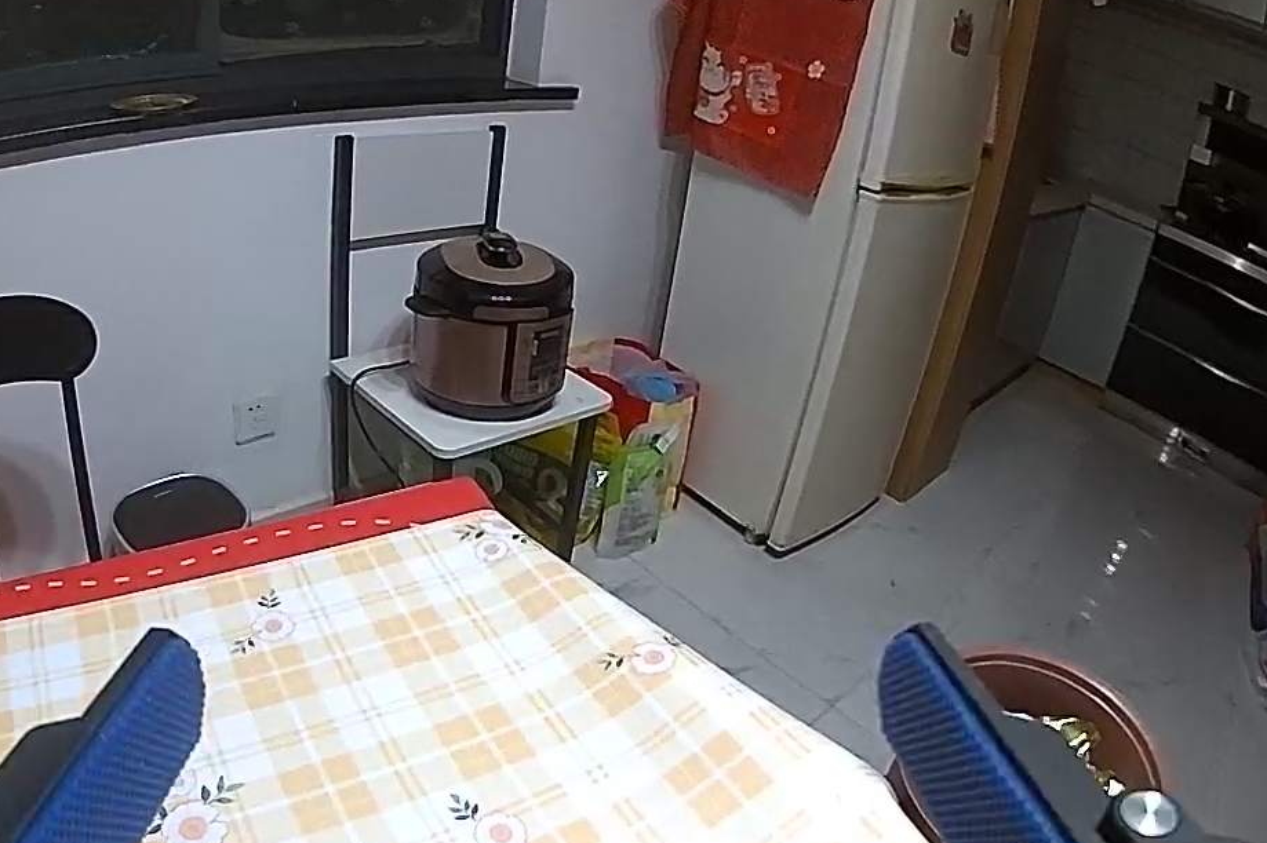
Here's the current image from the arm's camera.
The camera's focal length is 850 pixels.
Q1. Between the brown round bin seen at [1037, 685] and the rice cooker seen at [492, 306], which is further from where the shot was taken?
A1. The rice cooker

